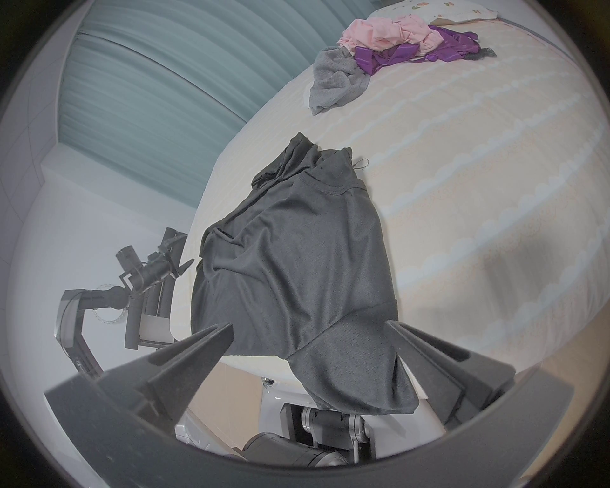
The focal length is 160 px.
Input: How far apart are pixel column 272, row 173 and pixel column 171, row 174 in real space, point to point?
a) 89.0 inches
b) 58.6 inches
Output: a
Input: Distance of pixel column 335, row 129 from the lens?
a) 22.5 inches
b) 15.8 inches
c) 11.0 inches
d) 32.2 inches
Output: c
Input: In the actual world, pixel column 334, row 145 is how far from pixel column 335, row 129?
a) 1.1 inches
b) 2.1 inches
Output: b
